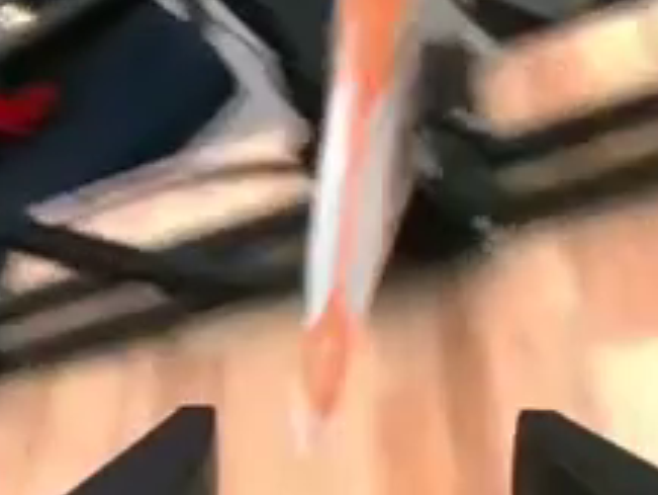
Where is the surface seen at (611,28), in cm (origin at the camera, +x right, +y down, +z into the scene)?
(20.4, -15.9, 73.4)

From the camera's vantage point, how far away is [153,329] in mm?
719

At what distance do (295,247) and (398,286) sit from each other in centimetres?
8.3

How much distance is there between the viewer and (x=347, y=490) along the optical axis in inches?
22.37

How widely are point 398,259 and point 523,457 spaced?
0.568 m

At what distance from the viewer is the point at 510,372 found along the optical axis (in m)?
0.580

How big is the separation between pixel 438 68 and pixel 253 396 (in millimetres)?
281

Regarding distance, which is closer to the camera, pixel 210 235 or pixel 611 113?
pixel 611 113

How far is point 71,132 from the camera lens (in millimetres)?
1517

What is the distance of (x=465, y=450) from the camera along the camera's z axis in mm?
558

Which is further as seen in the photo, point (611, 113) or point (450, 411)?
point (611, 113)

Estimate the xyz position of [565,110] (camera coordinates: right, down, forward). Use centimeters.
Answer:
(16.2, -9.4, 69.2)

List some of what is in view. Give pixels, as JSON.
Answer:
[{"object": "held toothbrush", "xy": [362, 65]}]

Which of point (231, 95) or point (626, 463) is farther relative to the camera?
point (231, 95)

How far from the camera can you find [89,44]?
3.312 ft

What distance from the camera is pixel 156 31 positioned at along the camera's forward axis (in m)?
1.594

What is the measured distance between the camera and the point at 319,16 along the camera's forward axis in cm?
56.7

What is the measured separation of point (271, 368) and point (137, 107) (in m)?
0.917
